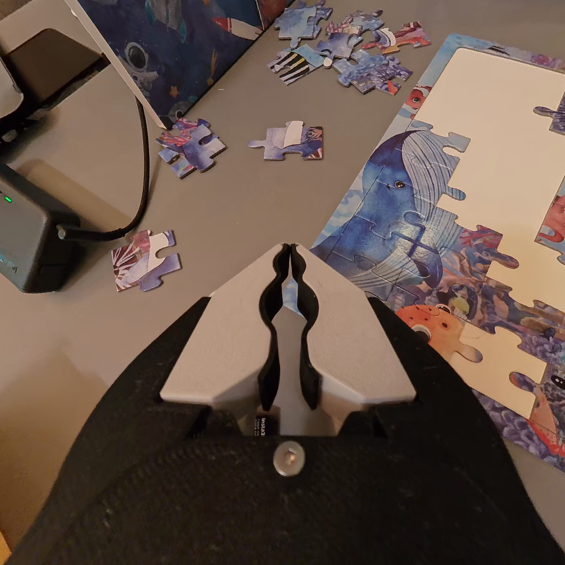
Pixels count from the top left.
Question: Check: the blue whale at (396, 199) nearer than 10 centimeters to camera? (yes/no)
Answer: no

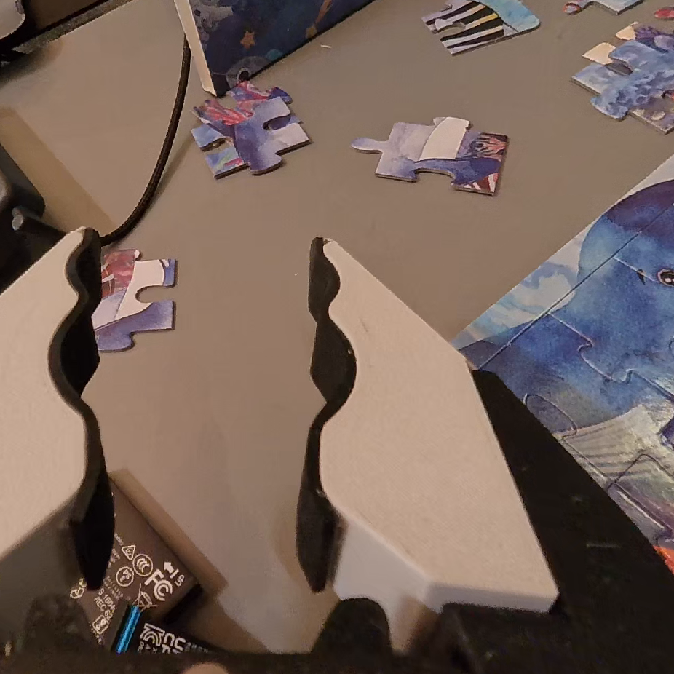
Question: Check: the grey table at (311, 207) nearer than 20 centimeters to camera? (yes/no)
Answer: no

